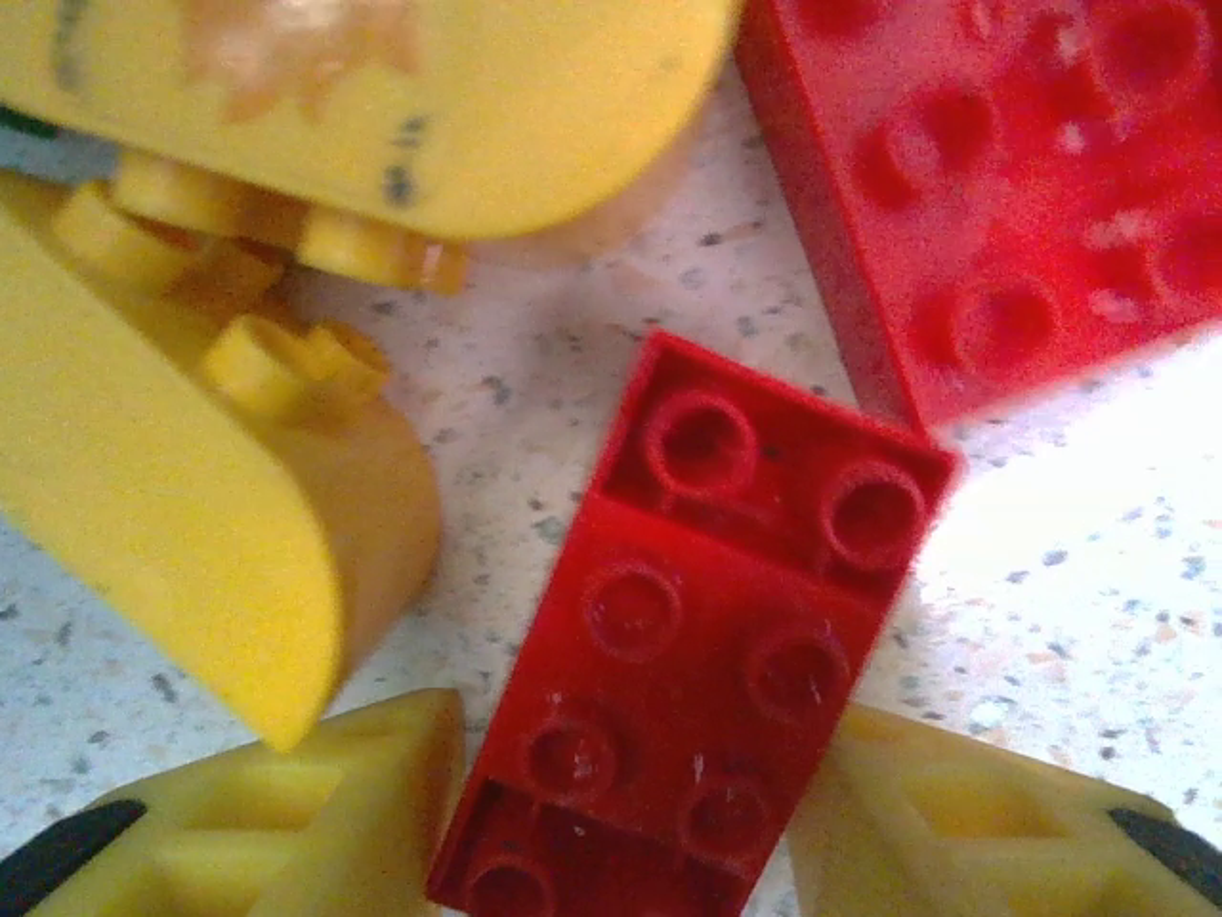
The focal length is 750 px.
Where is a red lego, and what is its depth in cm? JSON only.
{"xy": [753, 520], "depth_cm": 6.9}
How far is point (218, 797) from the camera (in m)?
0.065
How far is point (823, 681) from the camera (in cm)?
6.8
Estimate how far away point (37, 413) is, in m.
0.057
